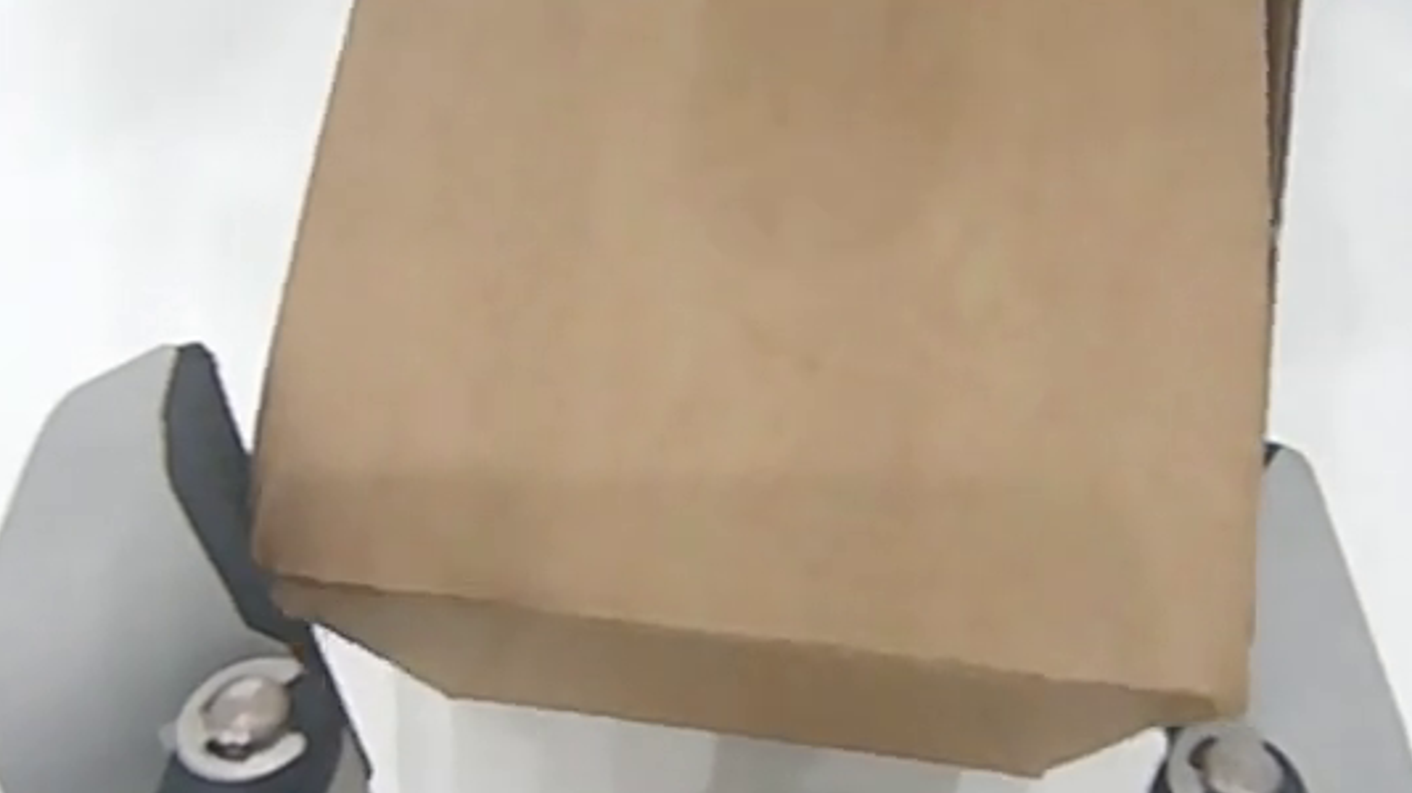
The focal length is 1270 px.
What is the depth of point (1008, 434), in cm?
9.4
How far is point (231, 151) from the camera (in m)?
0.20
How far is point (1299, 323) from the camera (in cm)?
18.8
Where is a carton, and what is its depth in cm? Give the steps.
Position in the image: (784, 173)
Endpoints: (307, 185), (1270, 322)
Apparent size = √((1270 - 307)² + (322 - 185)²) = 973 px
True size ≈ 7.9 cm
Depth = focal length · true size / apparent size = 1270 · 7.9 / 973 = 10.3 cm
